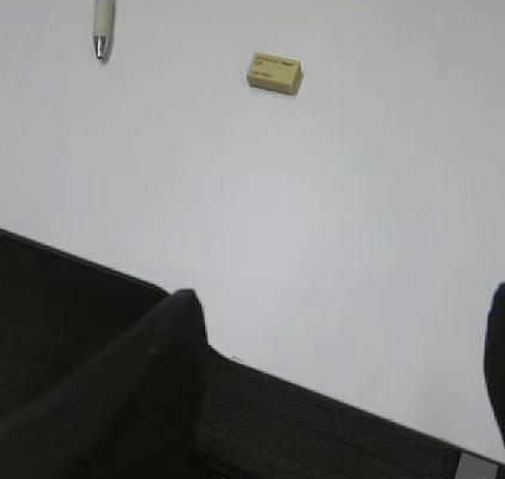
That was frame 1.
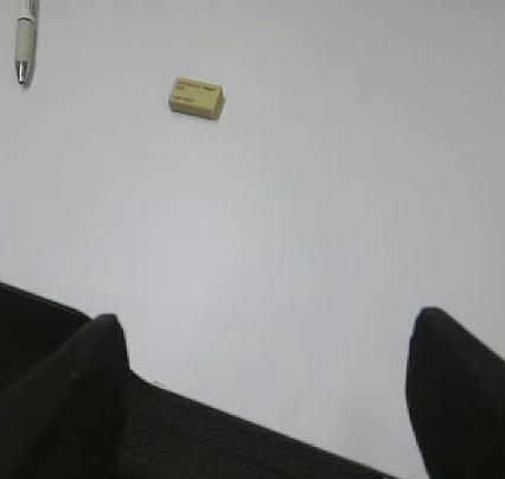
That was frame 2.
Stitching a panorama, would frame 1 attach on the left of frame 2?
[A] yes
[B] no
A

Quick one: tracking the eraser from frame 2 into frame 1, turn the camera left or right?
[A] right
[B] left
A

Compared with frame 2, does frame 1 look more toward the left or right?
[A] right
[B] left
B

